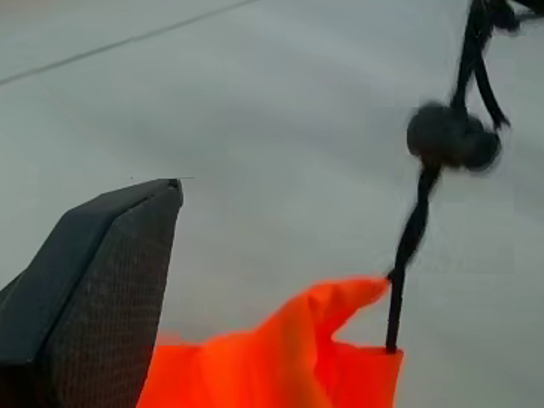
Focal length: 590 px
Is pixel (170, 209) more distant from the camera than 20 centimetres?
No.
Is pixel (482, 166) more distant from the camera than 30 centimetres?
No.
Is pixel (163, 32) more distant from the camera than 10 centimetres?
Yes.
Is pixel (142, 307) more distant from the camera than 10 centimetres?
No.
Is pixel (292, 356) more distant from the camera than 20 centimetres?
No.
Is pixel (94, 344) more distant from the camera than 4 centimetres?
Yes.
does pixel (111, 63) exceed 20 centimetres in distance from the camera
Yes.
